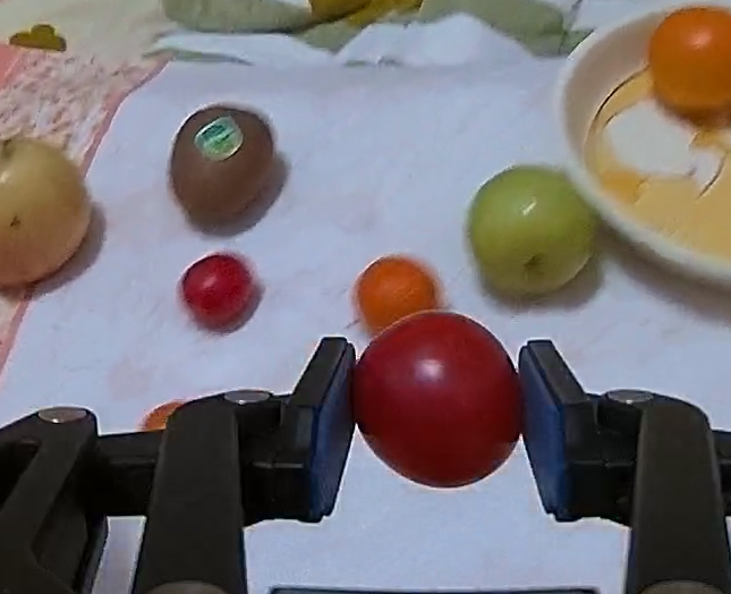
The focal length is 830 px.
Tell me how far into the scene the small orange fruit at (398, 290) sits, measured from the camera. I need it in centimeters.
34cm
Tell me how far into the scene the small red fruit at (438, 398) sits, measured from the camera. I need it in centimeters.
13cm
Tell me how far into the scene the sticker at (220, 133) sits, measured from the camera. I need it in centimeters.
40cm
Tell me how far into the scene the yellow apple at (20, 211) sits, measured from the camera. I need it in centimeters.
37cm
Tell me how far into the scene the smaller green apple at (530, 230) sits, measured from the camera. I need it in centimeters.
34cm
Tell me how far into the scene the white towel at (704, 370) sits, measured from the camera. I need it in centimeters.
33cm
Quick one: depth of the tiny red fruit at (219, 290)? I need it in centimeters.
37cm
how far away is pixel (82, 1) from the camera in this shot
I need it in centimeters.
85cm
